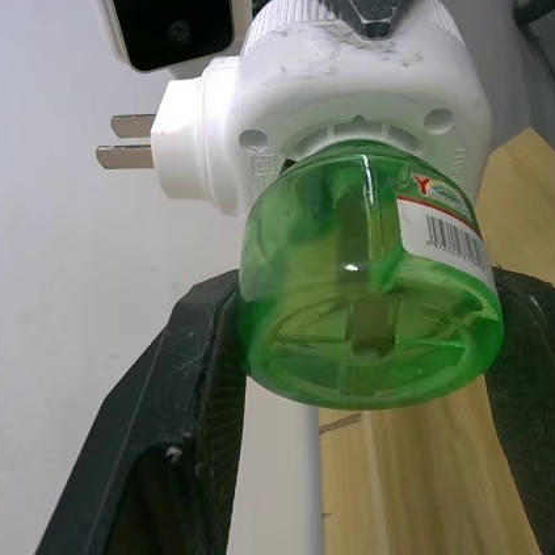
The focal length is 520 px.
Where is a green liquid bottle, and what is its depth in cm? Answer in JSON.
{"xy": [399, 234], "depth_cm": 7.9}
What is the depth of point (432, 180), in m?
0.088
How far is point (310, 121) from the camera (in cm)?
9.6
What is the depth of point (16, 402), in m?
0.272
